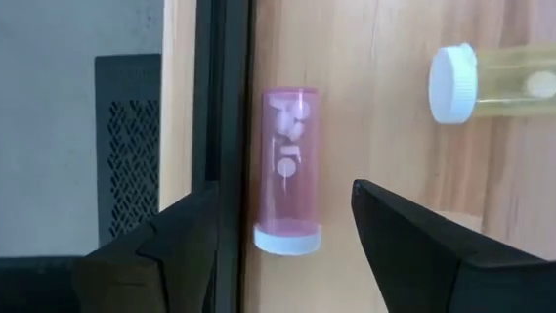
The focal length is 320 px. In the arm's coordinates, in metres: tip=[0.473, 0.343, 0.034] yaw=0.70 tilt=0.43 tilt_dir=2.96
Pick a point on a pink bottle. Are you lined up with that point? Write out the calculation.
Pink bottle: at (286, 231)
Going straight down, the gripper lands at: (299, 182)
Gap right in the image: about -0.005 m
Gap up in the image: about -0.020 m
Image right, in the arm's axes = (cos(yaw), sin(yaw)) = (cos(0.70), sin(0.70)) = (0.765, 0.644)
Image up, in the arm's axes = (-sin(yaw), cos(yaw)) = (-0.644, 0.765)
Move = gap right * image right + gap up * image up = -0.005 * (0.765, 0.644) + (-0.020) * (-0.644, 0.765) = (0.009, -0.019) m
Target = tip + move = (0.473, 0.343) + (0.009, -0.019) = (0.482, 0.324) m
Distance to move = sqrt(0.009^2 + (-0.019)^2) = 0.021 m
Lined up (within 0.02 m)? 0.021 >= 0.02, so no
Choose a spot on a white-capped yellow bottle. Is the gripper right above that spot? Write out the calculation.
White-capped yellow bottle: at (501, 82)
Going straight down, the gripper lands at: (299, 182)
Gap right in the image: about 0.077 m
Gap up in the image: about 0.040 m
Image right, in the arm's axes = (cos(yaw), sin(yaw)) = (cos(0.70), sin(0.70)) = (0.765, 0.644)
Image up, in the arm's axes = (-sin(yaw), cos(yaw)) = (-0.644, 0.765)
Move = gap right * image right + gap up * image up = 0.077 * (0.765, 0.644) + 0.040 * (-0.644, 0.765) = (0.033, 0.080) m
Target = tip + move = (0.473, 0.343) + (0.033, 0.080) = (0.506, 0.423) m
Distance to move = sqrt(0.033^2 + 0.080^2) = 0.087 m
Lined up (within 0.02 m)? 0.087 >= 0.02, so no
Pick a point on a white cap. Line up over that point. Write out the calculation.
White cap: at (453, 79)
Going straight down, the gripper lands at: (299, 182)
Gap right in the image: about 0.053 m
Gap up in the image: about 0.039 m
Image right, in the arm's axes = (cos(yaw), sin(yaw)) = (cos(0.70), sin(0.70)) = (0.765, 0.644)
Image up, in the arm's axes = (-sin(yaw), cos(yaw)) = (-0.644, 0.765)
Move = gap right * image right + gap up * image up = 0.053 * (0.765, 0.644) + 0.039 * (-0.644, 0.765) = (0.015, 0.064) m
Target = tip + move = (0.473, 0.343) + (0.015, 0.064) = (0.488, 0.407) m
Distance to move = sqrt(0.015^2 + 0.064^2) = 0.066 m
Lined up to begin with (within 0.02 m)? 0.066 >= 0.02, so no
